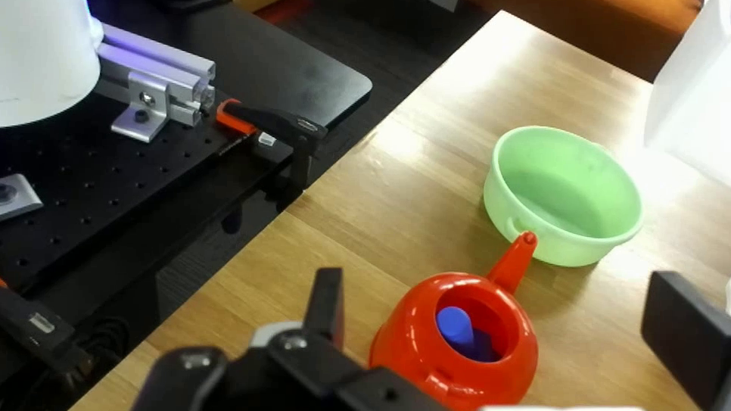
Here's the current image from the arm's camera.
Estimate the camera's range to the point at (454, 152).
The distance between the lens and the point at (454, 152) is 60.9 cm.
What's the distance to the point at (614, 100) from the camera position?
The camera is separated from the point at (614, 100) by 76.8 cm.
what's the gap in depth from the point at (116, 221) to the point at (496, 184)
The distance from the camera to the point at (496, 184) exceeds that to the point at (116, 221) by 9.0 cm.
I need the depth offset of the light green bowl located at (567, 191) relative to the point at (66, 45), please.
Measured from the camera, the light green bowl located at (567, 191) sits behind the point at (66, 45) by 17.9 cm.
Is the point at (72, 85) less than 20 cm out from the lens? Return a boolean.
False
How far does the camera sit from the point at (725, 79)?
In this image, the depth of the point at (725, 79) is roughly 24.4 cm.
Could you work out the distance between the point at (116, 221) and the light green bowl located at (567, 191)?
A straight line from the point at (116, 221) to the light green bowl located at (567, 191) would be 44.2 cm long.
